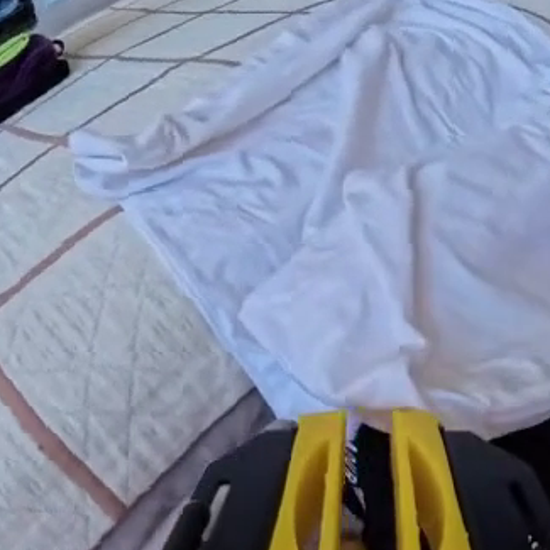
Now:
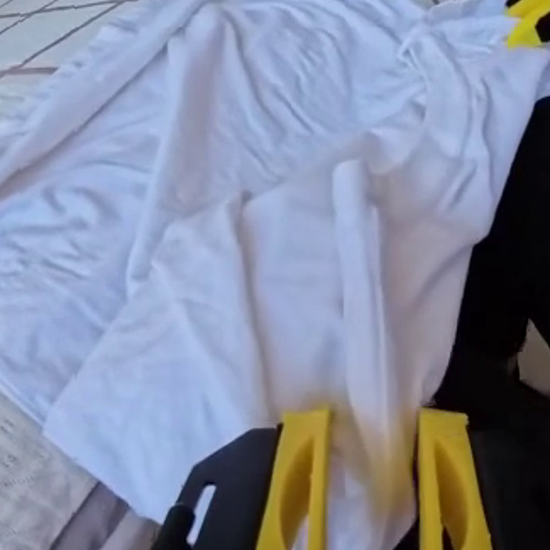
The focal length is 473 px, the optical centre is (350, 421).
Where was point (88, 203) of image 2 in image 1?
[274, 169]
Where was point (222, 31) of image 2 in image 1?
[387, 49]
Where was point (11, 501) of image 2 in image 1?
[177, 388]
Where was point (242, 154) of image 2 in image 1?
[402, 149]
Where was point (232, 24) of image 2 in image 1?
[395, 44]
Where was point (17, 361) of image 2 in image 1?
[207, 276]
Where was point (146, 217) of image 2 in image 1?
[323, 186]
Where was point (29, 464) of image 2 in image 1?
[199, 360]
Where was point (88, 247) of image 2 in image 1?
[273, 202]
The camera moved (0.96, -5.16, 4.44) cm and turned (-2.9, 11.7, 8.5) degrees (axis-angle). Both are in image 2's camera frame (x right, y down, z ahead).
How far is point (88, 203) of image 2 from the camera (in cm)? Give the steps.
In image 1: (274, 169)
Lens distortion: too large to triangulate
Estimated depth ≈ 21.6 cm
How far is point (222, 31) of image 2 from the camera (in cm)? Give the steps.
In image 1: (387, 49)
Lens distortion: too large to triangulate
Estimated depth ≈ 28.2 cm
